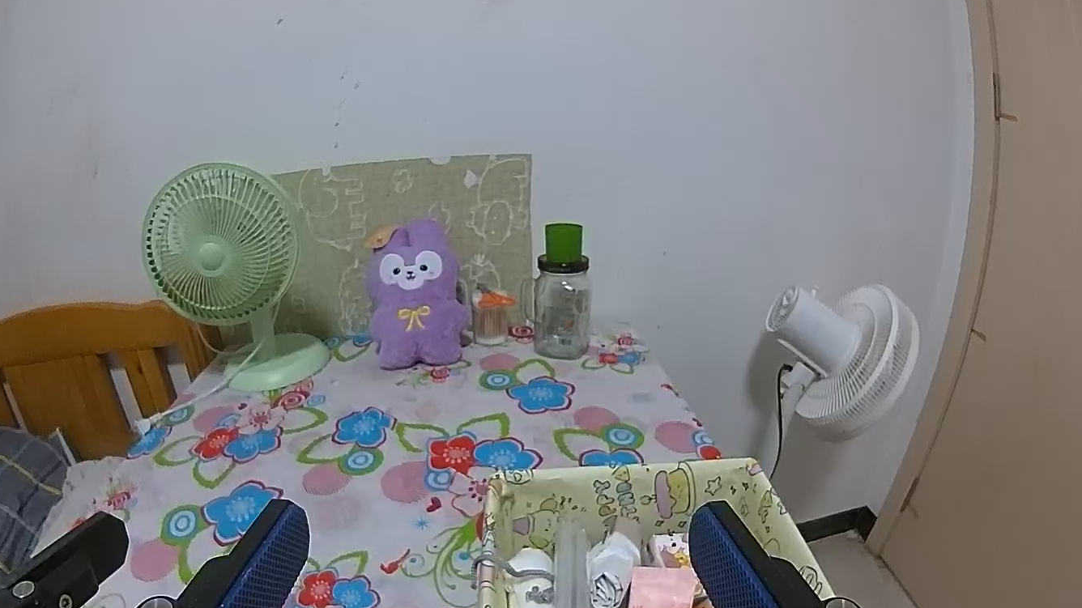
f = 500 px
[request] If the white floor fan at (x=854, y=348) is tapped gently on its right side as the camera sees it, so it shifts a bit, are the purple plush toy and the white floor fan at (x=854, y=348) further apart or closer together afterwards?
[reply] Closer together.
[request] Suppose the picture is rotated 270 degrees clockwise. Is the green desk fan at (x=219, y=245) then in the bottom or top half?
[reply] Bottom.
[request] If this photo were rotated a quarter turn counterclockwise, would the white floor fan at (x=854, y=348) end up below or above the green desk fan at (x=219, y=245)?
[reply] Above.
